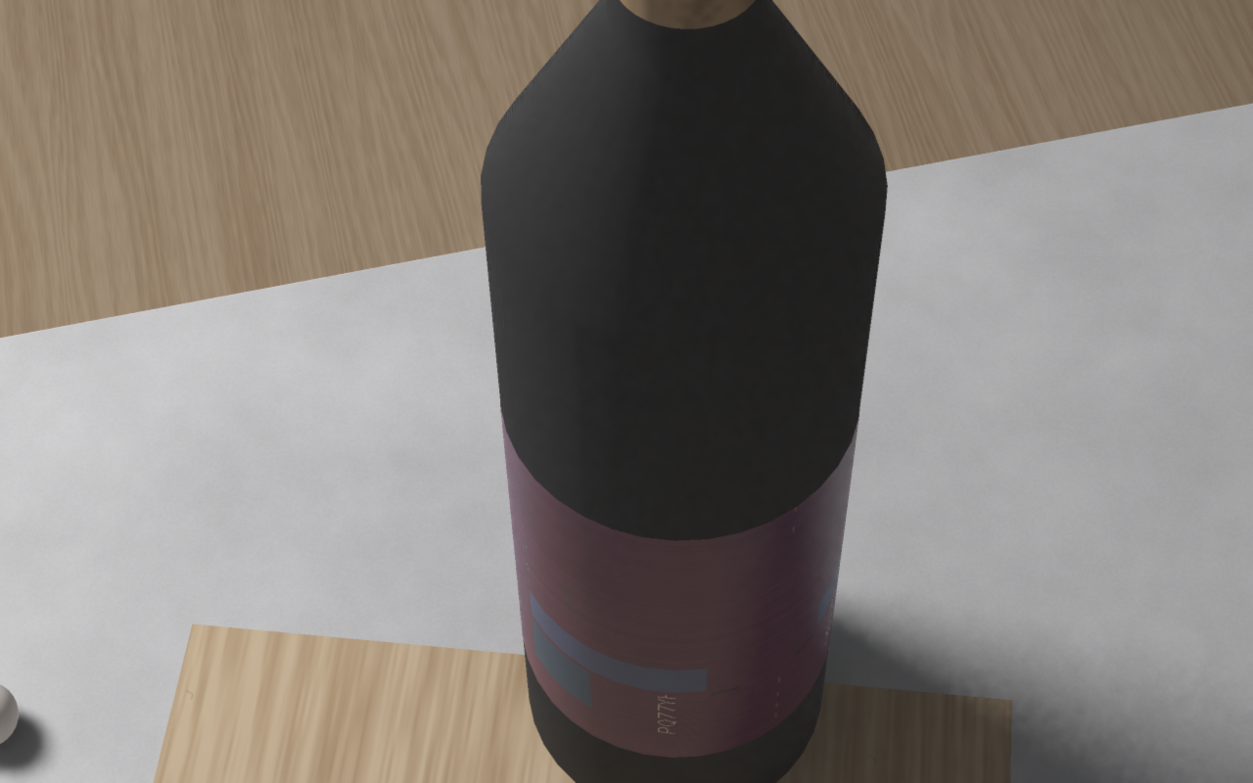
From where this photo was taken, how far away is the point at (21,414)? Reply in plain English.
That's 74.8 centimeters.
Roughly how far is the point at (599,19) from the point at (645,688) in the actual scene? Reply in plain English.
Around 20.8 centimeters, point to point.
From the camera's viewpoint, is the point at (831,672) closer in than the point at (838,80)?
Yes
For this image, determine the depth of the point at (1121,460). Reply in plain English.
Estimated at 73.4 centimeters.
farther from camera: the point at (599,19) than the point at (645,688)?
No
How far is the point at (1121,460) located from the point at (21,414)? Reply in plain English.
My estimate is 35.4 centimeters.
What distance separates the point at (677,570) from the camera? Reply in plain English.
I'd estimate 54.9 centimeters.
